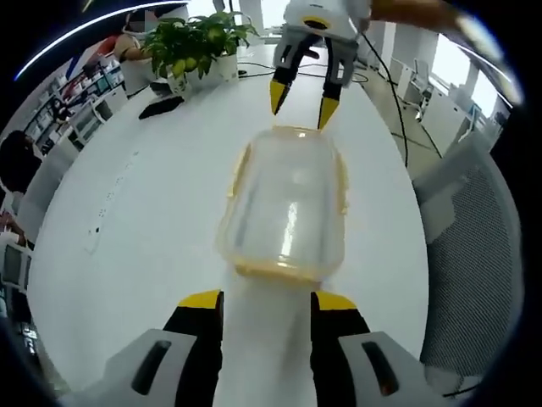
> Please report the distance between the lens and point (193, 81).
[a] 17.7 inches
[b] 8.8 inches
[a] 17.7 inches
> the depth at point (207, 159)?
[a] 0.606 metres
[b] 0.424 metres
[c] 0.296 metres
[c] 0.296 metres
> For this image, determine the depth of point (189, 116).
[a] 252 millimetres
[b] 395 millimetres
[b] 395 millimetres
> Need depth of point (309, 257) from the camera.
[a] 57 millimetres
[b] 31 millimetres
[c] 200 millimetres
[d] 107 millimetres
[c] 200 millimetres
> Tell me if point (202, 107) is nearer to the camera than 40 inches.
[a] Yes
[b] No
[a] Yes
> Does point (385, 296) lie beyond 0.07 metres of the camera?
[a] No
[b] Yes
[b] Yes
